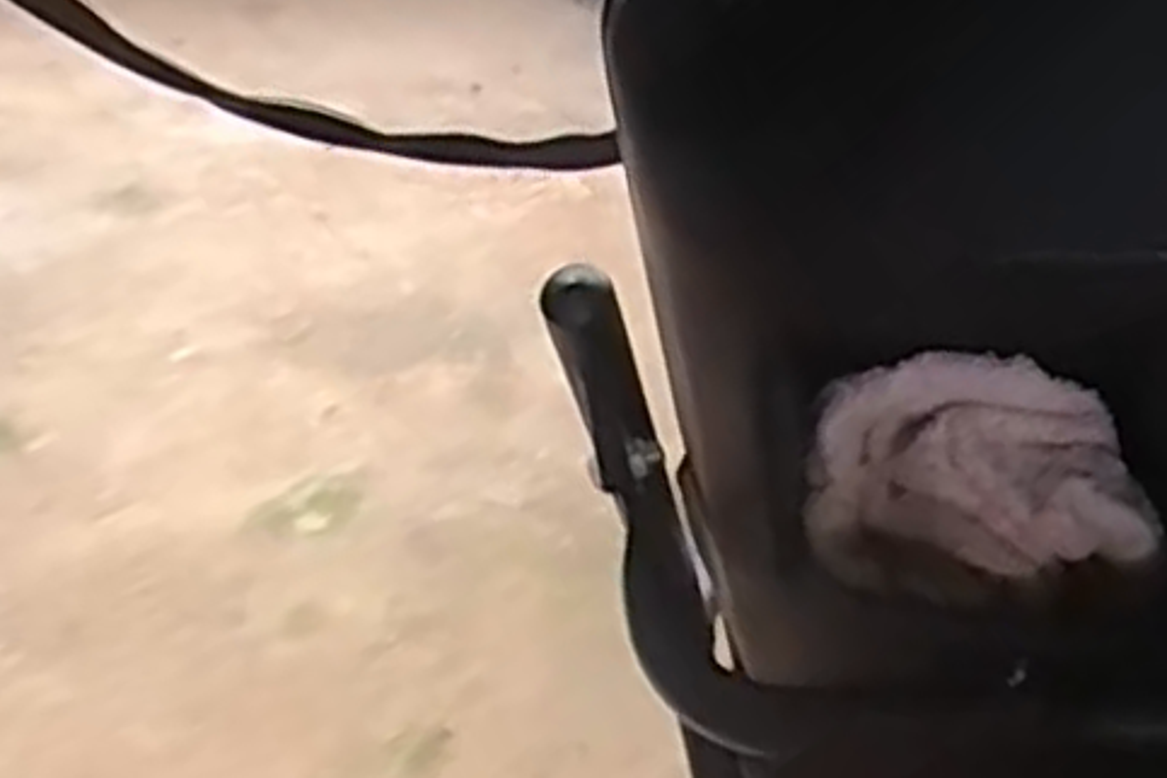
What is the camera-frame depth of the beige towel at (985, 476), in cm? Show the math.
Edges: (804, 508), (1157, 510)
Real size across the line of sight ≈ 10.6 cm
Apparent size = √((1157 - 804)² + (510 - 508)²) = 353 px
Focal length ≈ 1430 px
Distance from the camera = focal length × real size / apparent size = 1430 × 10.6 / 353 = 42.9 cm
